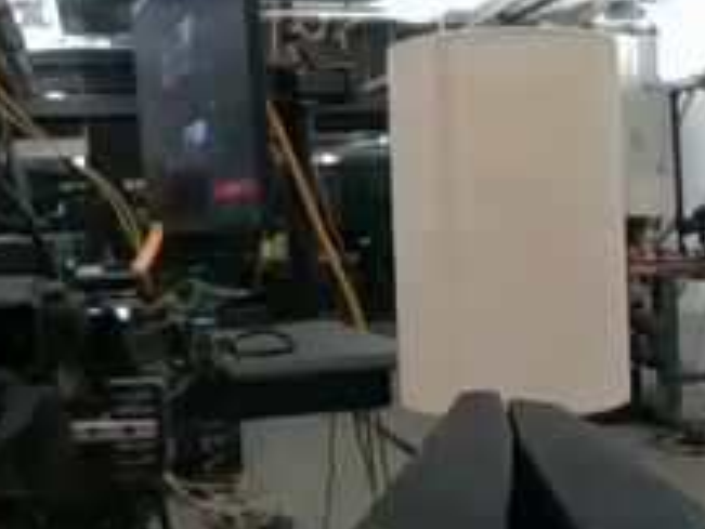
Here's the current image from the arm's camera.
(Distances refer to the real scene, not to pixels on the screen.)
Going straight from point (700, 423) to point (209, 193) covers ten feet.
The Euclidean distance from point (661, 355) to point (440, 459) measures thirteen feet.
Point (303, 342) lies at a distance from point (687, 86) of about twelve feet.
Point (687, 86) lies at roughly fifteen feet from the camera.
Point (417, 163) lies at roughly two feet from the camera.
